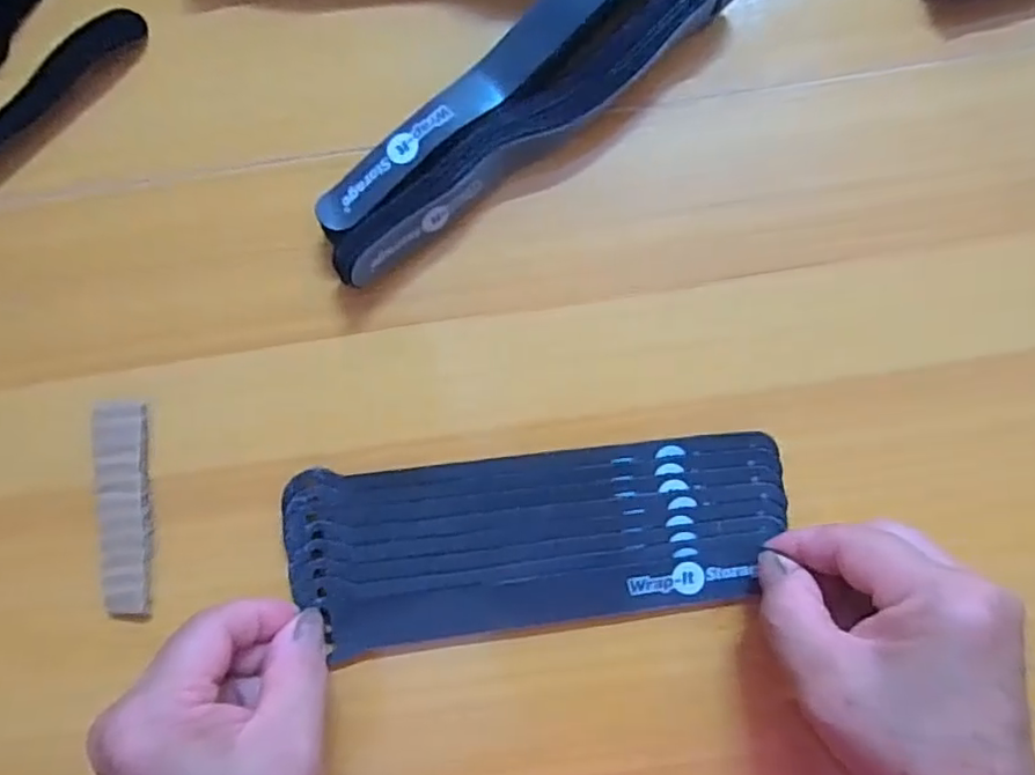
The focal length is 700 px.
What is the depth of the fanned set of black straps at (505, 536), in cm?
28.6
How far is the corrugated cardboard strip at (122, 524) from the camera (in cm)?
28.4
